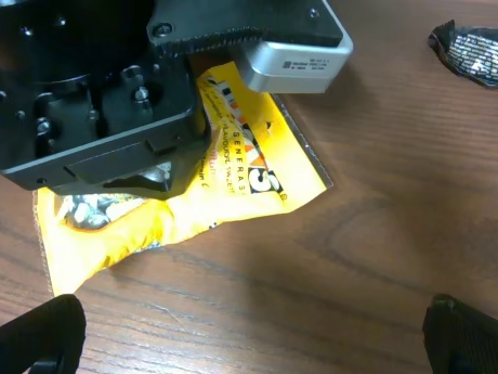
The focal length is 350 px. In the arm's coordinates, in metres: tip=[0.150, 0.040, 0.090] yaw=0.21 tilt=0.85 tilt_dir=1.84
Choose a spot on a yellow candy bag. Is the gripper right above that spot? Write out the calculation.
Yellow candy bag: pixel (261, 177)
Going straight down, the gripper lands at: (264, 335)
Offset right in the image ~ 0.000 m
Offset up in the image ~ 0.079 m
Image right, in the arm's axes = (cos(yaw), sin(yaw)) = (cos(0.21), sin(0.21)) = (0.978, 0.208)
Image up, in the arm's axes = (-sin(yaw), cos(yaw)) = (-0.208, 0.978)
Move = offset right * image right + offset up * image up = 0.000 * (0.978, 0.208) + 0.079 * (-0.208, 0.978) = (-0.016, 0.077) m
Target = tip + move = (0.150, 0.040) + (-0.016, 0.077) = (0.134, 0.117) m
Length of the move = sqrt((-0.016)**2 + 0.077**2) = 0.079 m
Lined up (within 0.02 m)? 0.079 >= 0.02, so no
